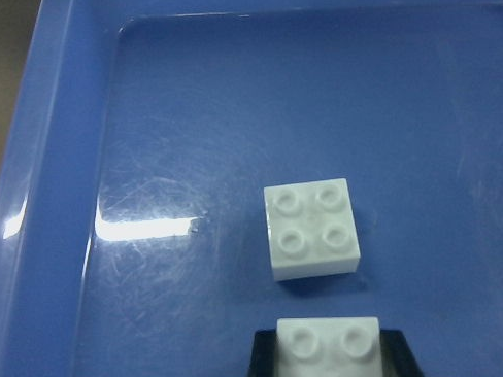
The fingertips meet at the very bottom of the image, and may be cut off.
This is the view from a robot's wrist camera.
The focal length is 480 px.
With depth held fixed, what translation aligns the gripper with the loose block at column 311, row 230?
left by 0.2in, then up by 1.7in

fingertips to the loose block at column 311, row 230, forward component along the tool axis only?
0.6in

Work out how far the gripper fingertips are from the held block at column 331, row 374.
0.7in

